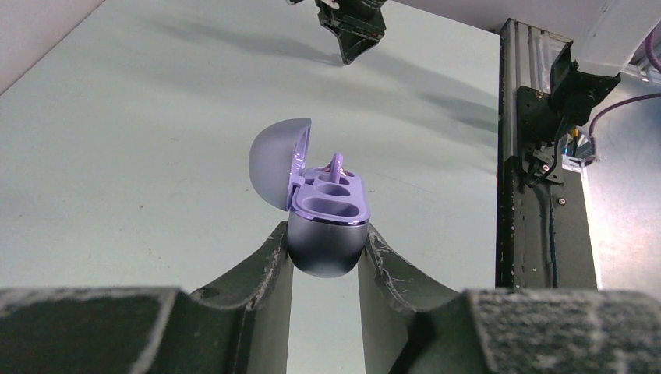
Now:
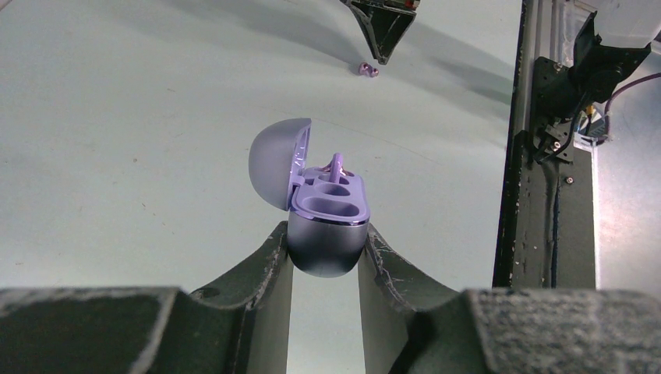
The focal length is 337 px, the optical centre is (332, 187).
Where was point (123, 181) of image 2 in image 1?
[130, 227]
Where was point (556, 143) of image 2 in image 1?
[545, 166]
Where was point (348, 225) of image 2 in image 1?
moved
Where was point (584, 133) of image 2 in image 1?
[572, 155]
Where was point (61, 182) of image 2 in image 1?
[71, 232]
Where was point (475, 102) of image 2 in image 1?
[463, 132]
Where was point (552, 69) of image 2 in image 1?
[534, 97]
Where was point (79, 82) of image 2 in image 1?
[89, 137]
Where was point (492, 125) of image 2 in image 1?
[481, 153]
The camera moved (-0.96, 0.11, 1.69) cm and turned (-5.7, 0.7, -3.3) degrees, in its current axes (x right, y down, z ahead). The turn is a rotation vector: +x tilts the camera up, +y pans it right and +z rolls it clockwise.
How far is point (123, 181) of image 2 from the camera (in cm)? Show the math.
Same point in image 1: (130, 227)
Lens distortion: small
Without the rotation = (130, 227) rotated by (5.7, -0.7, 3.3) degrees = (124, 182)
Parallax in x = 124 - 123 = 1 px, too small to triangulate
Depth: about 37.4 cm
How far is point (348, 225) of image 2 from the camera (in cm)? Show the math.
Same point in image 1: it moved, so can't triangulate
Depth: about 10.6 cm
